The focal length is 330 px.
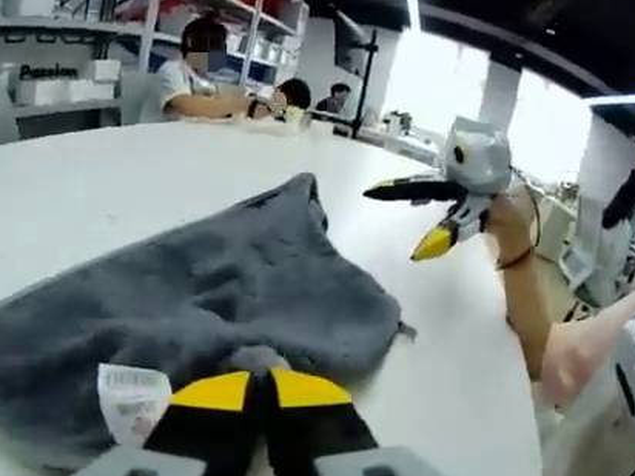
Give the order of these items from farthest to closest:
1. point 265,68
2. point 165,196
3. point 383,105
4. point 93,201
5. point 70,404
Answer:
point 383,105 → point 265,68 → point 165,196 → point 93,201 → point 70,404

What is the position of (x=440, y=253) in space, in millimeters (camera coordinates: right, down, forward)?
(133, 17, 334)

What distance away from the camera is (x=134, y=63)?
87.43 inches

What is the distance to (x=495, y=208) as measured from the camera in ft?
1.272

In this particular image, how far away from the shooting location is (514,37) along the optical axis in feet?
12.520

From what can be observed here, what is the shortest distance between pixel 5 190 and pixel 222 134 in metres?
0.876

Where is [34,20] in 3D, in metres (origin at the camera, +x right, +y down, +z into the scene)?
(-1.497, -1.186, 0.938)

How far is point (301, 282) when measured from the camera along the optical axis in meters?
0.347

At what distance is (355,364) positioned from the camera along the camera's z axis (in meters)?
0.271

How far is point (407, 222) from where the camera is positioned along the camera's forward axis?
2.364 feet

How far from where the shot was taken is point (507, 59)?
4503mm

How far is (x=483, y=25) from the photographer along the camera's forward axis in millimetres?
3885

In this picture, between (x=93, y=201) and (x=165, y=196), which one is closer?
(x=93, y=201)

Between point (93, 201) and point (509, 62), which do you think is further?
point (509, 62)

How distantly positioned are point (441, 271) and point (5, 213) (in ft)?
2.368

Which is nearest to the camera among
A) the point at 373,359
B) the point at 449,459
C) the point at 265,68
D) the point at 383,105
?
the point at 449,459

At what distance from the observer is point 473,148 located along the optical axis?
355 millimetres

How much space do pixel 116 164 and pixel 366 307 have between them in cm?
62.9

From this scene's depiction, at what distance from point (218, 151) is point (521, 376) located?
91.6 cm

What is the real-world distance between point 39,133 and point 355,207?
2.218m

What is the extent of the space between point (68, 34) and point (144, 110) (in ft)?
3.856

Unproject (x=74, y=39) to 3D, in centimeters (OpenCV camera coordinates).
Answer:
(-178.0, -149.9, 158.0)

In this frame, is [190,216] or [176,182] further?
[176,182]
